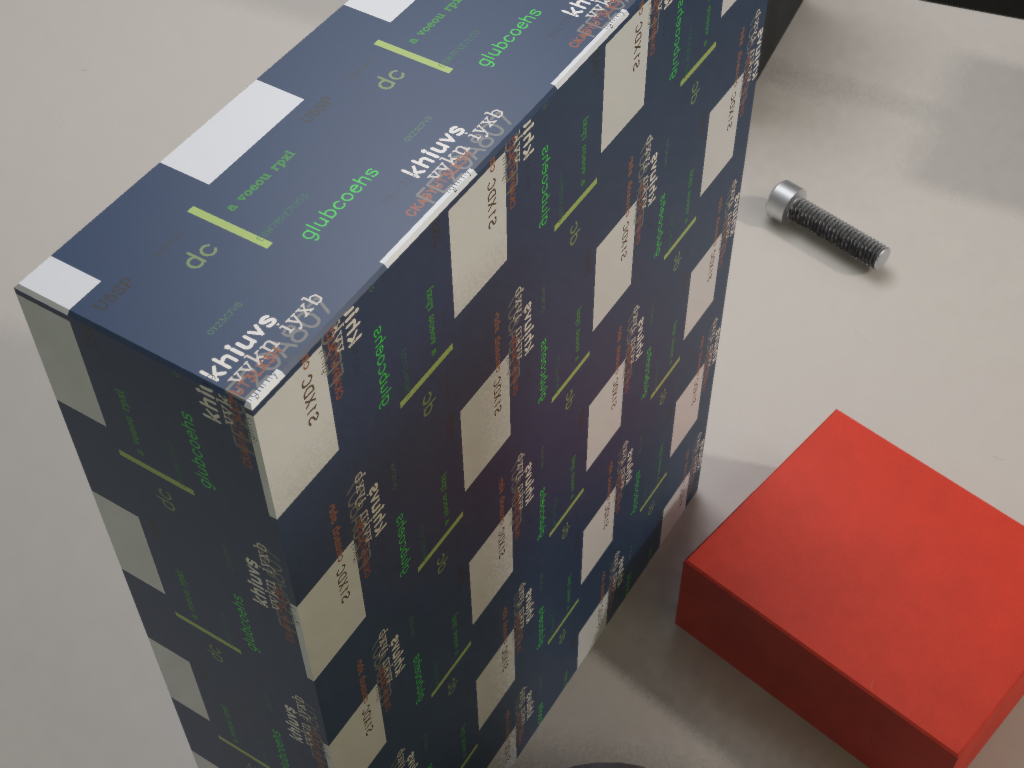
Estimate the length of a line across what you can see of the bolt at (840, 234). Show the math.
Actual size ≈ 6.1 cm
Edge pixels: (771, 193), (885, 261)
Size in pixels = sqrt((885 - 771)^2 + (261 - 193)^2) = 133 px
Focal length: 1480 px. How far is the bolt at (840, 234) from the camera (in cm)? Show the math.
Depth = focal length * actual size / size in pixels = 1480 * 6.1 / 133 = 67.9 cm
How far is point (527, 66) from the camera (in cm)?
31.8
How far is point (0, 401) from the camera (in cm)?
62.2
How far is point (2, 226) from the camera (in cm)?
69.1
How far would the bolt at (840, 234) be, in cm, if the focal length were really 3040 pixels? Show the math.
Depth = focal length * actual size / size in pixels = 3040 * 6.1 / 133 = 139.4 cm
